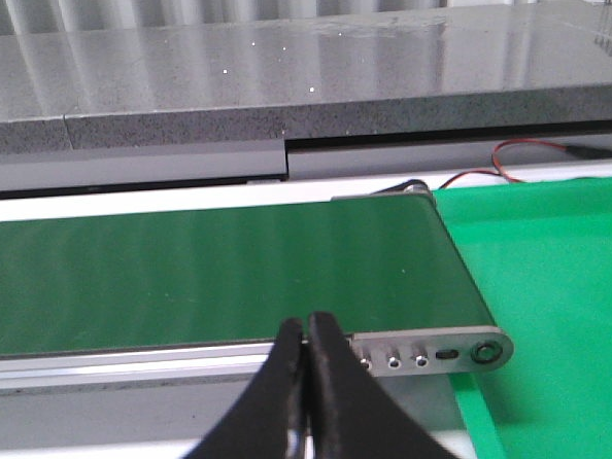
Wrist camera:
Prompt: Report the depth value at pixel (256,296).
[A] 136.2 centimetres [B] 13.9 centimetres [C] 29.7 centimetres [D] 63.6 centimetres
Response: [C] 29.7 centimetres

Prompt: Tell me: pixel (481,132) or pixel (412,401), which is nearer the camera?
[A] pixel (481,132) [B] pixel (412,401)
Response: [B] pixel (412,401)

Prompt: From the viewpoint of this shot, is pixel (517,227) under 20 centimetres away?
[A] Yes [B] No
Response: [B] No

